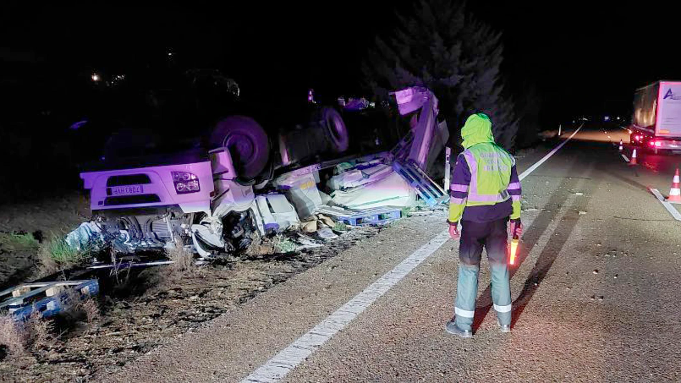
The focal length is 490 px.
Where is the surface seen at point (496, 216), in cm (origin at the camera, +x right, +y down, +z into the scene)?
(114, 18, 354)

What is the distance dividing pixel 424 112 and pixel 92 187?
586cm

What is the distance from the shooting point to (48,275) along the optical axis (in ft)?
18.3

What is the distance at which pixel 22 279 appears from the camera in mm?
5867

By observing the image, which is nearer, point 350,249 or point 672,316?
point 672,316

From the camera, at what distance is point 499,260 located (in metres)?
3.59

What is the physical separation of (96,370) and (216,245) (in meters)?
2.75

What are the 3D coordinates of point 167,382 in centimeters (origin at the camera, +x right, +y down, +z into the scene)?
(-111, 123, 312)

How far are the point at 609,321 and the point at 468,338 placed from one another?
3.94ft

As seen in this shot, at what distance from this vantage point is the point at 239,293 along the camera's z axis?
468 centimetres

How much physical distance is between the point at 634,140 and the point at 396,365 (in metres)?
24.7

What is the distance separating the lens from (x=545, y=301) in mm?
4273

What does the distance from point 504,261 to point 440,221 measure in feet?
12.1

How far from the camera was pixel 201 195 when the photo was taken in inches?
223

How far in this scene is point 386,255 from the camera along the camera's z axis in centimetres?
570

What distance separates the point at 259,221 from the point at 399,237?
1864 mm

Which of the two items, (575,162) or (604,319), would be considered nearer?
(604,319)

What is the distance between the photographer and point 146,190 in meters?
5.75

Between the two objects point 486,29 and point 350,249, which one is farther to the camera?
point 486,29

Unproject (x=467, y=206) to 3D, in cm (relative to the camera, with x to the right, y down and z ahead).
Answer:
(93, 11, 356)

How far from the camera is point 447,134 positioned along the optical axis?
33.3ft

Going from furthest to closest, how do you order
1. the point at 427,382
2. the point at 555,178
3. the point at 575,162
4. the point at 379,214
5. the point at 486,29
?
the point at 486,29, the point at 575,162, the point at 555,178, the point at 379,214, the point at 427,382

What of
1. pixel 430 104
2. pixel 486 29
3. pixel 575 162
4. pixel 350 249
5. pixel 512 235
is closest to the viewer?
pixel 512 235
